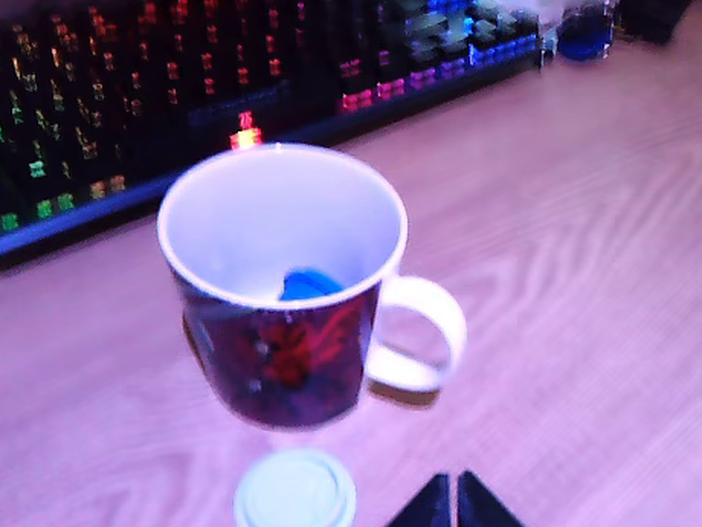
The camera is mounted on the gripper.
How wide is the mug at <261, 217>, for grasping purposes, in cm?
about 7.7cm
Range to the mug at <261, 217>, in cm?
about 27.5cm
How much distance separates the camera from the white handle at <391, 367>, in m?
about 0.266m
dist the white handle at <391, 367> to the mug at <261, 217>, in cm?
about 8.0cm
